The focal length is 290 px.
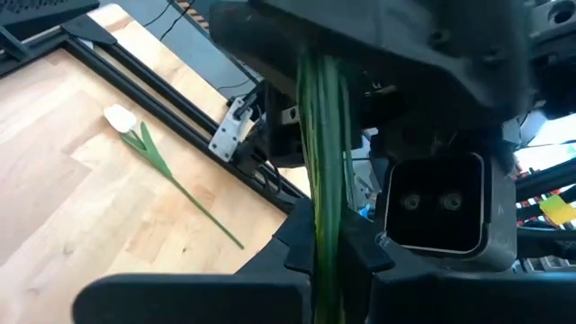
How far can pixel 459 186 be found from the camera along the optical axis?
0.124 metres

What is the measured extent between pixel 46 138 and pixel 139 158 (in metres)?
0.121

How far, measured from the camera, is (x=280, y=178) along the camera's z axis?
67.5 cm

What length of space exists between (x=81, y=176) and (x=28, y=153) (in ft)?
0.210

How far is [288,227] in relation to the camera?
0.079 meters

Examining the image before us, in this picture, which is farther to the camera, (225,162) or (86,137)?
(225,162)

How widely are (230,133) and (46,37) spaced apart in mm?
329

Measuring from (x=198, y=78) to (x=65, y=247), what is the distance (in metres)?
0.428

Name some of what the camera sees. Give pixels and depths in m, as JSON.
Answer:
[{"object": "white tulip", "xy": [120, 118], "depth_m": 0.483}]

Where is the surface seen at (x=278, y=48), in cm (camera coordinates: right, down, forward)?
(-0.4, -3.6, 9.0)

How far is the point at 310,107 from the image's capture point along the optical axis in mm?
88

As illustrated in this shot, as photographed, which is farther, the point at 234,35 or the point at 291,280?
the point at 234,35

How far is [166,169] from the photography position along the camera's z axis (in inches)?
19.68

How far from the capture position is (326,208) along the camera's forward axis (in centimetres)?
8.5

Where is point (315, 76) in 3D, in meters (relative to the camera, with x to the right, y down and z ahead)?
(0.007, -0.026, 0.087)

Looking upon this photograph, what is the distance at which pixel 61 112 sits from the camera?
1.386 ft

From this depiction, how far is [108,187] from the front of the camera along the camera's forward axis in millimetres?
422
